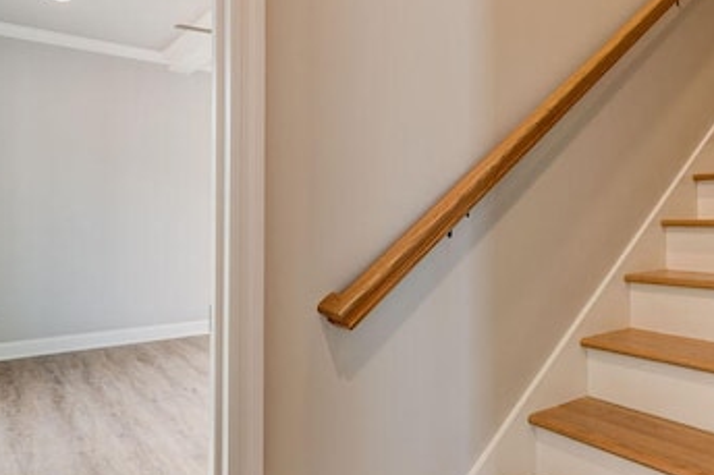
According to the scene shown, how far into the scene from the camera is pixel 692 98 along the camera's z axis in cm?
190

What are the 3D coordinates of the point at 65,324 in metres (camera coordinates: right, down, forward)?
(-2.43, 0.75, 4.89)

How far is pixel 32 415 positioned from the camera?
3386 mm

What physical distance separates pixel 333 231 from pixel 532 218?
1.93 feet

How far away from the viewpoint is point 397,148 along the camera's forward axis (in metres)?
1.19

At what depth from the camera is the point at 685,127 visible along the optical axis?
187 cm

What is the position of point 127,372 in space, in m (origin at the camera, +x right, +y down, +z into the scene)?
(-1.69, 1.01, 4.27)

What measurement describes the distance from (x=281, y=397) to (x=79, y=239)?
175 inches

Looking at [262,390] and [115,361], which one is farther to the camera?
[115,361]

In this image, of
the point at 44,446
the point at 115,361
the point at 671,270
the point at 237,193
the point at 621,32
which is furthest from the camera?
the point at 115,361

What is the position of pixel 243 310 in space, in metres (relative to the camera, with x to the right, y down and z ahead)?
(-0.20, 0.13, 1.03)

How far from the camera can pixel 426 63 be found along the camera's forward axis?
124cm

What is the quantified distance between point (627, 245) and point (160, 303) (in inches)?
180

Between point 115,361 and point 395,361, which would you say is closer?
point 395,361

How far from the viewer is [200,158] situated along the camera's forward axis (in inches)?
216

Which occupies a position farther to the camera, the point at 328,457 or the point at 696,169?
the point at 696,169

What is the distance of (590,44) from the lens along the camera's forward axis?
1544 mm

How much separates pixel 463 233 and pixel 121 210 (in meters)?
4.49

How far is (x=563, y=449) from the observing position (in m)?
1.31

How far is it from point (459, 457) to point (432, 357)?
0.25 meters

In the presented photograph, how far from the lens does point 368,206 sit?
1.16 meters

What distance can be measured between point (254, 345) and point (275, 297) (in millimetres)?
95

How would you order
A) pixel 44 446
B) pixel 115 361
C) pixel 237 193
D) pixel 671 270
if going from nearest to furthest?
pixel 237 193 → pixel 671 270 → pixel 44 446 → pixel 115 361
